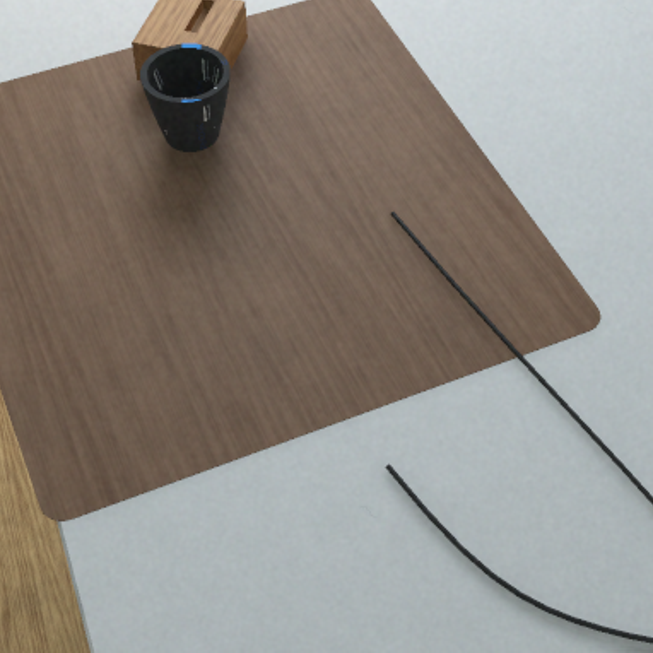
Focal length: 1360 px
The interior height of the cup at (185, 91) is 5.7 cm.
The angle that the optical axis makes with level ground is 51 degrees.
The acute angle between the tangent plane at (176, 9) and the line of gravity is 90 degrees.
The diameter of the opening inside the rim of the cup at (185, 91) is 5.6 cm.
